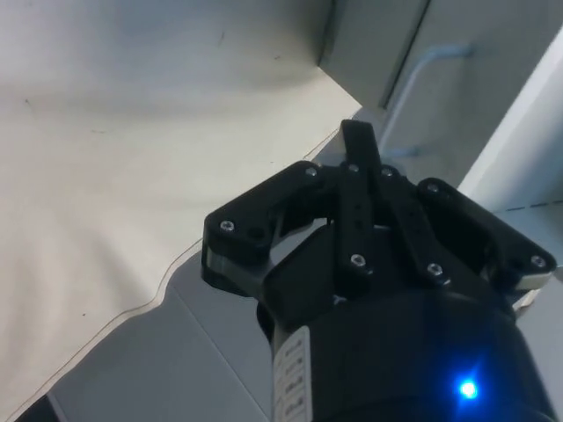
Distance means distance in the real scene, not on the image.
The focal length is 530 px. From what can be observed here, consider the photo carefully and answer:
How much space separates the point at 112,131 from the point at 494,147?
322mm

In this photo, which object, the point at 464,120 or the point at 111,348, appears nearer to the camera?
the point at 464,120

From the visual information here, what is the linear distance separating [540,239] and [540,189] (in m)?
0.042

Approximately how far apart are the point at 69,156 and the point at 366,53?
0.926 feet

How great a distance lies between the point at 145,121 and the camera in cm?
47.3

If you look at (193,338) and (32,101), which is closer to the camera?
(32,101)

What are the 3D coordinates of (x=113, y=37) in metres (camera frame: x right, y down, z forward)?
(-0.124, -0.134, 0.394)

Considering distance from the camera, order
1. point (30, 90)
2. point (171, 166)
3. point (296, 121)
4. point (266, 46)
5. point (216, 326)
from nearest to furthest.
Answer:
point (30, 90)
point (266, 46)
point (171, 166)
point (296, 121)
point (216, 326)

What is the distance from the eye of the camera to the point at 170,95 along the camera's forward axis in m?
0.470

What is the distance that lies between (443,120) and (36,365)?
56.8cm

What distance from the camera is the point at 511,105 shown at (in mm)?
231

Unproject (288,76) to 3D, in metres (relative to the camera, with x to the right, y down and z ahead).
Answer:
(0.005, -0.150, 0.555)

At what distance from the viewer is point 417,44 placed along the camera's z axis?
1.523 feet

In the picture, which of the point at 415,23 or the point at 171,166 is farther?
the point at 171,166

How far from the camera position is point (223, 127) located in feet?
1.797

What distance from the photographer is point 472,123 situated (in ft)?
0.823

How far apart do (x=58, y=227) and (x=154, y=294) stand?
19.3 cm

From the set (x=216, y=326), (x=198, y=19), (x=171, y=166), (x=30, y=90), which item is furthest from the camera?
(x=216, y=326)

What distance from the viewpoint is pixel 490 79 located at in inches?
9.31

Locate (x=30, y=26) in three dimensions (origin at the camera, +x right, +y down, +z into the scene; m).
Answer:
(-0.164, -0.126, 0.349)

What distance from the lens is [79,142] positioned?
443 millimetres

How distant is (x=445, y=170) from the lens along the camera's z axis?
0.273 metres

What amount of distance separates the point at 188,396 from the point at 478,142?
113.1cm
